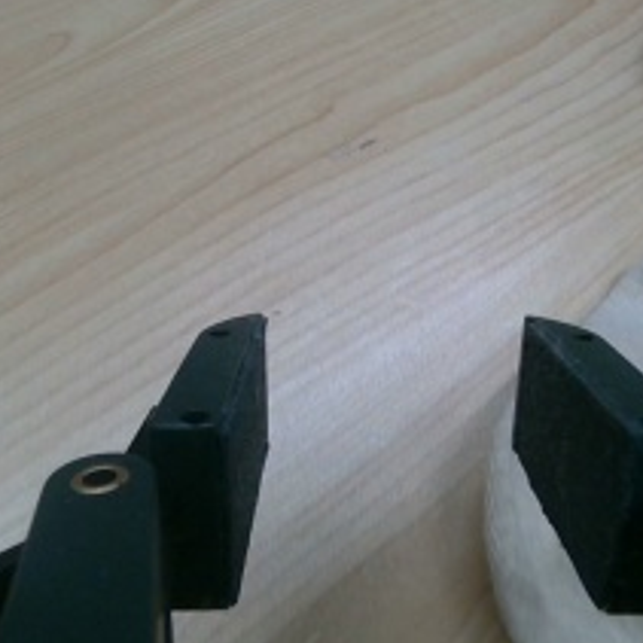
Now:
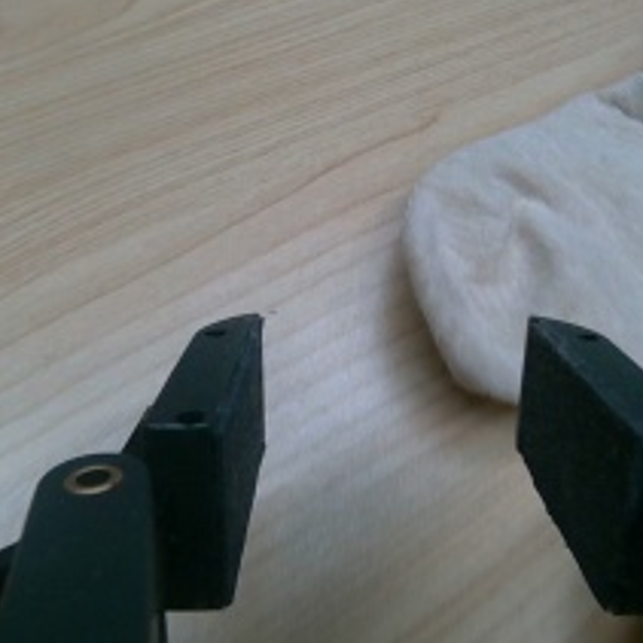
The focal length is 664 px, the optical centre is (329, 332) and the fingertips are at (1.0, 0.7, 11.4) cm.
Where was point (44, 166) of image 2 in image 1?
[1, 186]
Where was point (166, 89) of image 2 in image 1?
[100, 112]
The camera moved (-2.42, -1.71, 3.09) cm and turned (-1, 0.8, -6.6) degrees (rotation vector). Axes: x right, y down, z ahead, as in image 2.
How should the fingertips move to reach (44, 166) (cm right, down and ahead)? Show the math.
Same point in image 1: (1, 186)
Lens distortion: small
Corrected for the turn = (1, 186) rotated by (1, -0.8, 6.6) degrees = (8, 135)
Shift in x = 8 - 44 = -36 px
Pixels from centre = 8 - 329 = -321 px
Depth = (focal length * move right - pixels from centre * move ahead) / shift = (664 * (-2.42) - (-321) * 3.09) / (-36) = (-1606.88 - (-991.89)) / (-36) = -614.99 / (-36) = 17.1 cm
Right of the camera = (x - centre x) * depth / focal length = (44 - 329) * 17.1 / 664 = -7.3 cm
Down from the camera = (y - centre y) * depth / focal length = (166 - 332) * 17.1 / 664 = -4.3 cm
Offset = (right, down, depth) - fingertips = (-7.3, -4.3, 17.1) - (1.0, 0.7, 11.4) = (-8.3, -5.0, 5.7) cm
Between the fingers? no
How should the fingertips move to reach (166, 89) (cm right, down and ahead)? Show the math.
Same point in image 1: (100, 112)
Lens distortion: small
Corrected for the turn = (100, 112) rotated by (1, -0.8, 6.6) degrees = (116, 72)
Shift in x = 116 - 166 = -50 px
Pixels from centre = 116 - 329 = -213 px
Depth = (focal length * move right - pixels from centre * move ahead) / shift = (664 * (-2.42) - (-213) * 3.09) / (-50) = (-1606.88 - (-658.17)) / (-50) = -948.71 / (-50) = 19.0 cm
Right of the camera = (x - centre x) * depth / focal length = (166 - 329) * 19.0 / 664 = -4.7 cm
Down from the camera = (y - centre y) * depth / focal length = (89 - 332) * 19.0 / 664 = -7.0 cm
Offset = (right, down, depth) - fingertips = (-4.7, -7.0, 19.0) - (1.0, 0.7, 11.4) = (-5.7, -7.7, 7.6) cm
Between the fingers? no
